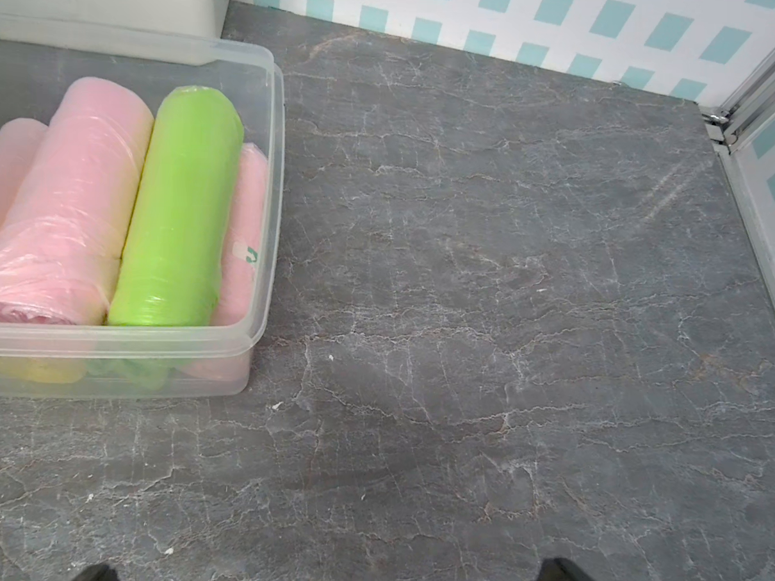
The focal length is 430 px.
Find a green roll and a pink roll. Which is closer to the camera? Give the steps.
Green roll: at (178, 225), depth ~ 21.6 cm
Pink roll: at (46, 278), depth ~ 18.9 cm
Compare the depths: 18.9 < 21.6
Closer: pink roll
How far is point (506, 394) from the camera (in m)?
0.294
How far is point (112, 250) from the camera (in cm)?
21.0
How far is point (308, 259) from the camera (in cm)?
32.4
